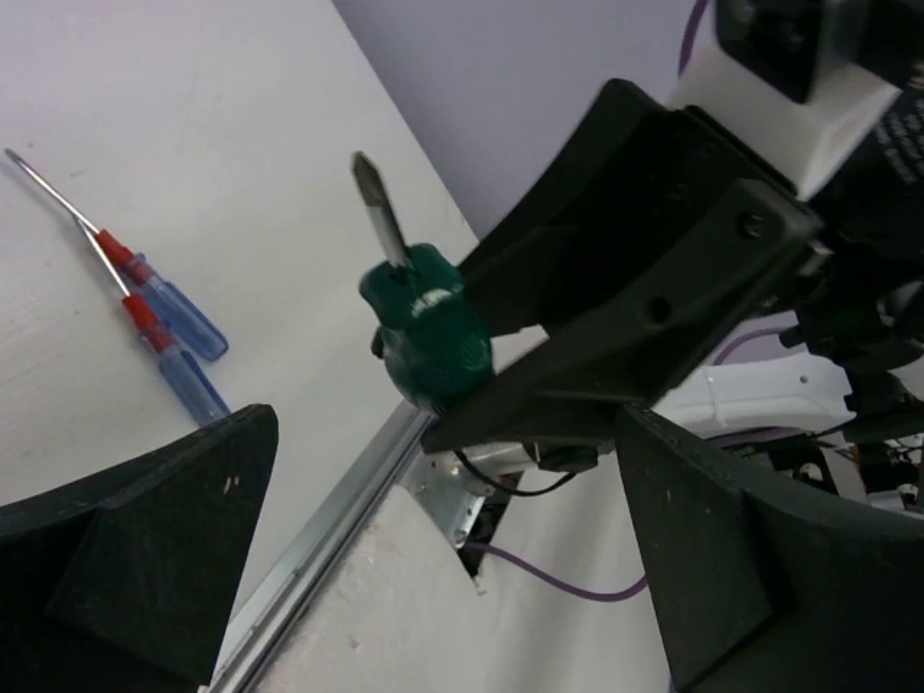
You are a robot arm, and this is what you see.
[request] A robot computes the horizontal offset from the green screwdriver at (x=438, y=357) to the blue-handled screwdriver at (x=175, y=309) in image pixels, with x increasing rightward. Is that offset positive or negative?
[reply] Negative
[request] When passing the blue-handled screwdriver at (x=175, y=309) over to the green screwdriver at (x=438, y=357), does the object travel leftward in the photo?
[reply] No
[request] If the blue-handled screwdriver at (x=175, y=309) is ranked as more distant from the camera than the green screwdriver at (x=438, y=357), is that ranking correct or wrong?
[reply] Correct
